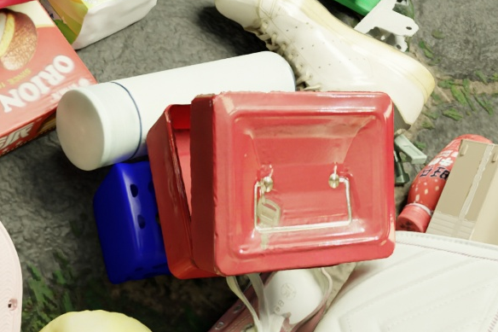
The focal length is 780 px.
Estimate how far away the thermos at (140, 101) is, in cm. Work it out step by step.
Edge pixels: (58, 137), (292, 69)
Actual size across the view ~ 21.1 cm
Apparent size = sqrt((292 - 58)**2 + (137 - 69)**2) = 244 px
Depth = focal length * actual size / apparent size = 780 * 21.1 / 244 = 67.5 cm
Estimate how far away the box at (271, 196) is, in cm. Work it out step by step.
Edge pixels: (153, 183), (393, 183)
Actual size across the view ~ 17.8 cm
Apparent size = 393 - 153 = 240 px
Depth = focal length * actual size / apparent size = 780 * 17.8 / 240 = 57.9 cm
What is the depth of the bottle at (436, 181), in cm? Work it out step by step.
Edge pixels: (472, 133), (401, 230)
Actual size across the view ~ 11.8 cm
Apparent size = sqrt((472 - 401)**2 + (230 - 133)**2) = 120 px
Depth = focal length * actual size / apparent size = 780 * 11.8 / 120 = 76.7 cm
